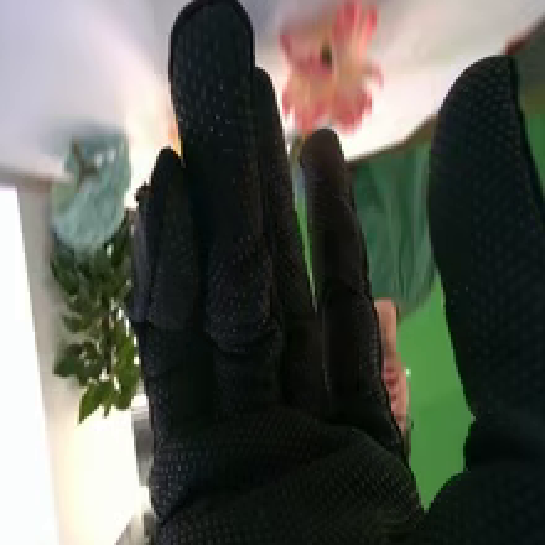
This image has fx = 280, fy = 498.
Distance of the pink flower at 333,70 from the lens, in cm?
10.7
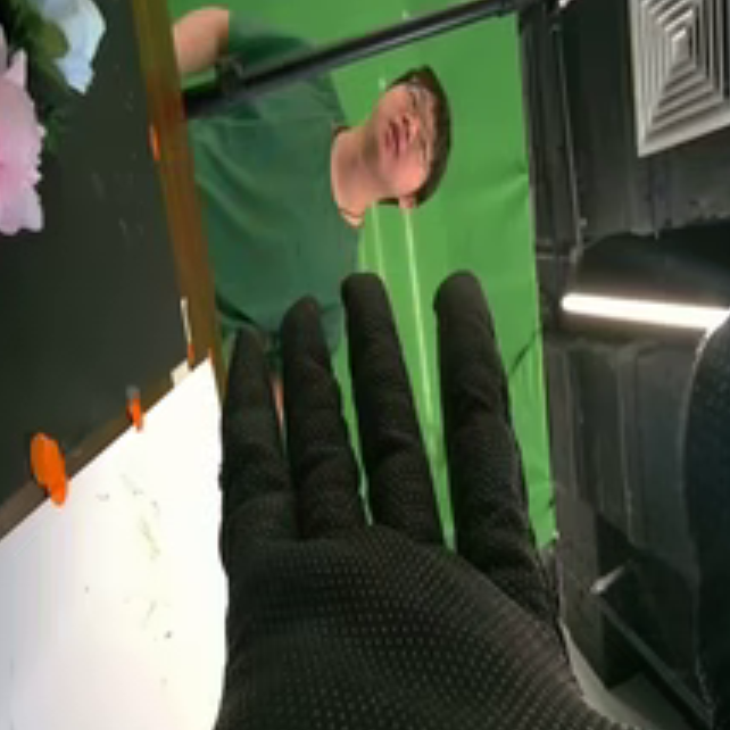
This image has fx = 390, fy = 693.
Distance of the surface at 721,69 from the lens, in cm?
157.1
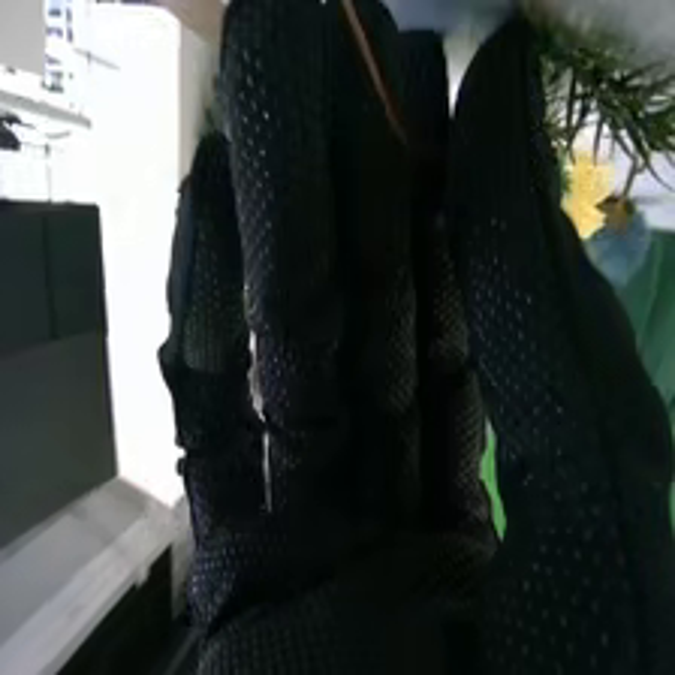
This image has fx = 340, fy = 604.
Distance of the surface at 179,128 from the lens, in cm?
233.3
